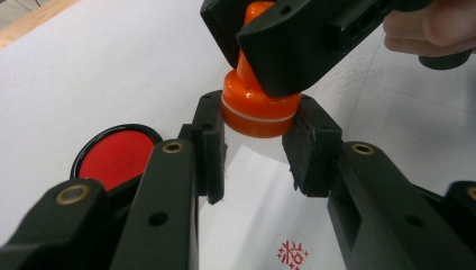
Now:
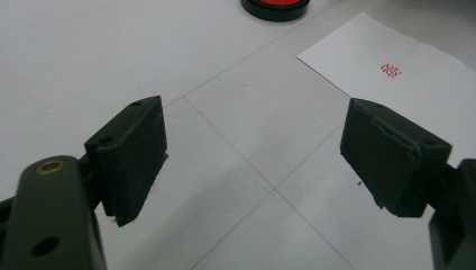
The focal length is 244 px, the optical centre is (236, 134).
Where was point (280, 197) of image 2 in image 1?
out of view
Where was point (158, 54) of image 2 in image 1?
out of view
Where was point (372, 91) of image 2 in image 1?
out of view
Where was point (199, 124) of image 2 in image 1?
out of view
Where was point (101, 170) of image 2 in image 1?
on the gripper
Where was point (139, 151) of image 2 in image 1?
on the gripper
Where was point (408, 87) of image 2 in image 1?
out of view
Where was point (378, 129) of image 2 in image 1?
on the gripper
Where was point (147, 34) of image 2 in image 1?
out of view
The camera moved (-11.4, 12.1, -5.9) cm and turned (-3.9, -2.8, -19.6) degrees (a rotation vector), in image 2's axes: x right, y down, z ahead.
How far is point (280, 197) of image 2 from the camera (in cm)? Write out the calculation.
Match in image 1: out of view, so can't triangulate
Depth by eye ~ 14.0 cm
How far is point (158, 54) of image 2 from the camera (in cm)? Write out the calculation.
Match in image 1: out of view, so can't triangulate
Depth by eye ~ 19.4 cm
